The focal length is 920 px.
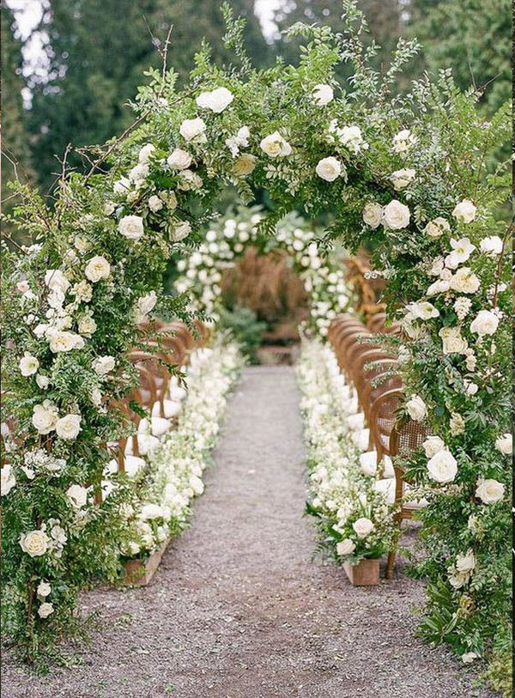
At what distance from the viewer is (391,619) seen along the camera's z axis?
15.4ft

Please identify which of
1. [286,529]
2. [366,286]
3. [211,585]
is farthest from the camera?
[366,286]

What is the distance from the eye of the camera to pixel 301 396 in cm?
1148

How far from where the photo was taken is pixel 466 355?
12.7ft

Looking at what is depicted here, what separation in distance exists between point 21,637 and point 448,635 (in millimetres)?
1903

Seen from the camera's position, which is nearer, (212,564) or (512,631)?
(512,631)

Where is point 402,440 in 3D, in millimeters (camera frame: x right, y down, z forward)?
(810, 511, 5098)

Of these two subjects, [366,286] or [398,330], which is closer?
[398,330]

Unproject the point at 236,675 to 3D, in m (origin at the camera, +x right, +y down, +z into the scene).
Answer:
(-0.09, 1.46, 4.11)

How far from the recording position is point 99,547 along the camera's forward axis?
163 inches

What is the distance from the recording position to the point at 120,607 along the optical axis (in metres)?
4.89

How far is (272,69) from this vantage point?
12.8 ft

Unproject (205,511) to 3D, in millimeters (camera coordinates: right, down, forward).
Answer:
(-392, 1225, 6910)

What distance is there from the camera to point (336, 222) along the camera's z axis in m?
4.06

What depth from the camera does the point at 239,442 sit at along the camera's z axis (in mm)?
9297

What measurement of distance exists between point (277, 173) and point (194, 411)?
4893mm

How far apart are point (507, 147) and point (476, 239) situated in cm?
879

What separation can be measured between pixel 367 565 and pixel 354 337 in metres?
3.33

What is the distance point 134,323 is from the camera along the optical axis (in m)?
4.12

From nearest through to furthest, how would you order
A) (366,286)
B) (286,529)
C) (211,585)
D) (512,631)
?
(512,631) → (211,585) → (286,529) → (366,286)

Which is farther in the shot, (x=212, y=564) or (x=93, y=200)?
(x=212, y=564)

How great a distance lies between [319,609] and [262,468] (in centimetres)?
334

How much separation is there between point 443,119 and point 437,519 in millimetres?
1710
